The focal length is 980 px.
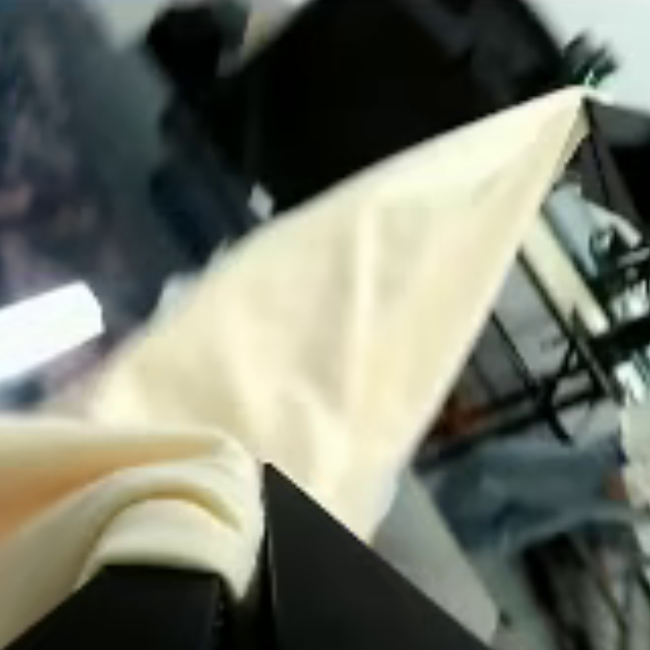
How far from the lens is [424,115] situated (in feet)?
5.789

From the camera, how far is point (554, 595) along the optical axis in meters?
3.686

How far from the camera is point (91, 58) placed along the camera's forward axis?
983 mm

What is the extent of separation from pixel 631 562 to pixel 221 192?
368.4 centimetres

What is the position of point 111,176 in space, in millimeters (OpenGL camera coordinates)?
(-201, 140, -912)

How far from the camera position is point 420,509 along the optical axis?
1.179 m

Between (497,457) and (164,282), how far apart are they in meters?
1.463

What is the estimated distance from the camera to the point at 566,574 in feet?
12.778

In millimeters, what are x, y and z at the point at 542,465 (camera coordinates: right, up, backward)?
(481, -312, -2201)

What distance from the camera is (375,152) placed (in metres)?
1.807

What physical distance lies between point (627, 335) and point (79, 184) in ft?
6.319

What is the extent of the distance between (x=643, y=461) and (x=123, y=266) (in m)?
1.549

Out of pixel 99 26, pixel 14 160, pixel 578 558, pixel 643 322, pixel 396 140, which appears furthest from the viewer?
pixel 578 558

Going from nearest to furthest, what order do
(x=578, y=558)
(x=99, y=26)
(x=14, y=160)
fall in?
(x=14, y=160), (x=99, y=26), (x=578, y=558)

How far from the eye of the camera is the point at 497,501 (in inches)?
89.61

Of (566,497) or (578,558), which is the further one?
(578,558)

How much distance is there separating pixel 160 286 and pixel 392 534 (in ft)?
1.291

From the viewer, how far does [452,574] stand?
1.177m

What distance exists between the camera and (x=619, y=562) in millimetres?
4188

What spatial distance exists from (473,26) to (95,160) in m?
1.003

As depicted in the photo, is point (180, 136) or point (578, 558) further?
point (578, 558)

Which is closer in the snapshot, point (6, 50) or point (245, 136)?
point (6, 50)

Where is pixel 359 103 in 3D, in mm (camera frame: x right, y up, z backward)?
(62, 402, -1791)
